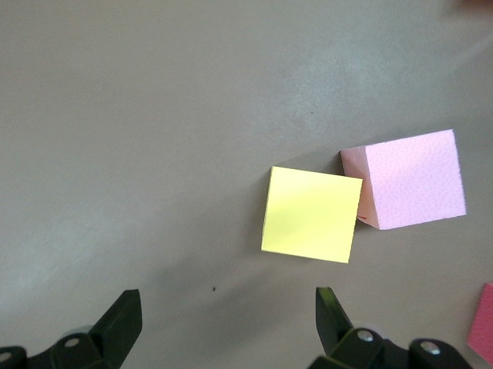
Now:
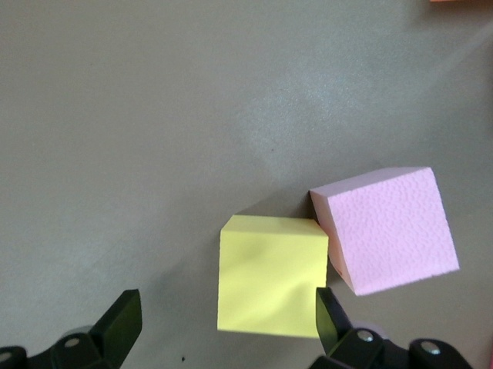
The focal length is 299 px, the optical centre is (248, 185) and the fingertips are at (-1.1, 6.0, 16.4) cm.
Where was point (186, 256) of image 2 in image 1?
[226, 198]
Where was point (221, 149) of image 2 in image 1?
[267, 107]
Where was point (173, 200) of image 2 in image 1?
[220, 148]
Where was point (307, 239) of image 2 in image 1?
[345, 180]
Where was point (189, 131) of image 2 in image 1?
[241, 88]
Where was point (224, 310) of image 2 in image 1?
[269, 234]
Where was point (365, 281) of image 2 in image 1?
[388, 218]
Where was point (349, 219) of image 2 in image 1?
[381, 166]
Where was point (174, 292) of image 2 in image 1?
[212, 229]
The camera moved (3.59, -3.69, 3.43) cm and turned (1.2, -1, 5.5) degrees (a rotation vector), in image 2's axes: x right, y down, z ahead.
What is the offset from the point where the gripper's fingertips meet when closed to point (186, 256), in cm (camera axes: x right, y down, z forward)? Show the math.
Match in image 1: (226, 198)
Lens distortion: small
With the camera's turn undone = (226, 198) rotated by (-1.2, 1, -5.5) degrees = (233, 206)
Shift in y = 206 - 256 = -50 px
Pixels from centre = 206 - 185 = 21 px
Depth = (focal length * move down - pixels from centre * move ahead) / shift = (299 * (-3.69) - 21 * 3.43) / (-50) = (-1103.31 - 72.03) / (-50) = -1175.34 / (-50) = 23.5 cm
Right of the camera = (x - centre x) * depth / focal length = (186 - 248) * 23.5 / 299 = -4.9 cm
Down from the camera = (y - centre y) * depth / focal length = (256 - 185) * 23.5 / 299 = 5.6 cm
From the fingertips = (right, down, depth) - fingertips = (-4.9, 5.6, 23.5) - (-1.1, 6.0, 16.4) = (-3.8, -0.4, 7.1) cm
If I closed now, would that point be between the fingertips? no
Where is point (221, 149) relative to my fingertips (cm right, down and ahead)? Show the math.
Match in image 1: (267, 107)
Lens distortion: small
With the camera's turn undone = (267, 107) rotated by (-1.2, 1, -5.5) degrees = (265, 112)
Shift in x = 265 - 221 = 44 px
Pixels from centre = 265 - 248 = 17 px
Depth = (focal length * move right - pixels from centre * move ahead) / shift = (299 * 3.59 - 17 * 3.43) / 44 = (1073.41 - 58.31) / 44 = 1015.1 / 44 = 23.1 cm
Right of the camera = (x - centre x) * depth / focal length = (221 - 248) * 23.1 / 299 = -2.1 cm
Down from the camera = (y - centre y) * depth / focal length = (149 - 185) * 23.1 / 299 = -2.8 cm
From the fingertips = (right, down, depth) - fingertips = (-2.1, -2.8, 23.1) - (-1.1, 6.0, 16.4) = (-1.0, -8.8, 6.7) cm
If I closed now, would that point be between the fingertips? no
